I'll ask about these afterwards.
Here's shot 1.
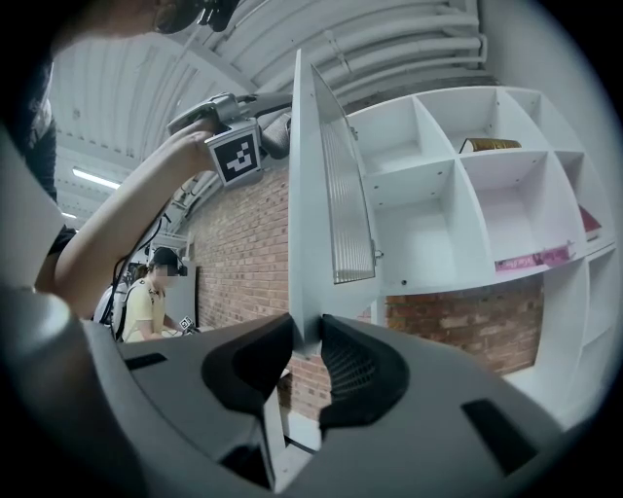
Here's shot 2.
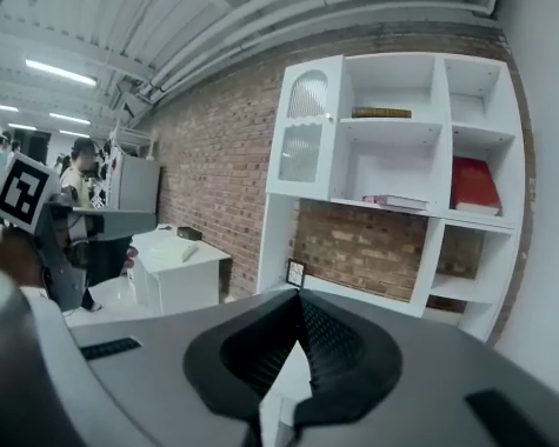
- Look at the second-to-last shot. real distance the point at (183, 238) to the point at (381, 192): 302 centimeters
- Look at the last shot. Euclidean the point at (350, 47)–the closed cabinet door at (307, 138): 86 centimeters
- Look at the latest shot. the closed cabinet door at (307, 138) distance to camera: 67 centimeters
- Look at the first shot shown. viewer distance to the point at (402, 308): 52 centimeters
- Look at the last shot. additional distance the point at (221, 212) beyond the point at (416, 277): 76 centimeters
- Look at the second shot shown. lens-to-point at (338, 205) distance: 93 centimeters
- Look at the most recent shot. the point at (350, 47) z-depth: 77 centimeters
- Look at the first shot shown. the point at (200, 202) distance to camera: 223 centimeters
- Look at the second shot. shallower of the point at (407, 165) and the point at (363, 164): the point at (407, 165)
